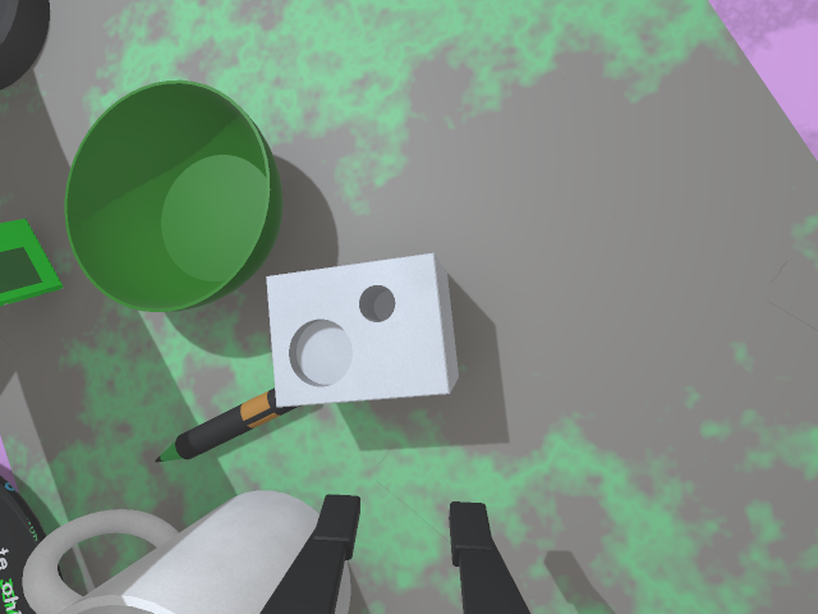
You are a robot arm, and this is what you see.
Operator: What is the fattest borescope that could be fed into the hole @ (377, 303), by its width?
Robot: 1.4 centimetres
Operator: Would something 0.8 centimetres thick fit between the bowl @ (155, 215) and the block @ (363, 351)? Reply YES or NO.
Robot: YES
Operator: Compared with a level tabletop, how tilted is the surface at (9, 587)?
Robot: 0 degrees
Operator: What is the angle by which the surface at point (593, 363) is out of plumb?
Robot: 90 degrees
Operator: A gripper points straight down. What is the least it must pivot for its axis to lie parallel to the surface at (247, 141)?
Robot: 31 degrees
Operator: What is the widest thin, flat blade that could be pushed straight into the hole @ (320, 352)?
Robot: 2.5 centimetres
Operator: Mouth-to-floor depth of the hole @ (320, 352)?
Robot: 0.6 centimetres
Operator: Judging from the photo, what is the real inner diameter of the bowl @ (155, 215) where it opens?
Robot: 10.1 centimetres
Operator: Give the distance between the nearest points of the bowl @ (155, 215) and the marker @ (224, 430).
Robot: 5.0 centimetres
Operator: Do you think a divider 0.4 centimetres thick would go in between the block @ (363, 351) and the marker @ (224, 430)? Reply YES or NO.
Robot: YES
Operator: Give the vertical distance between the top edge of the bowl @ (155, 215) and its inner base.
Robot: 3.8 centimetres
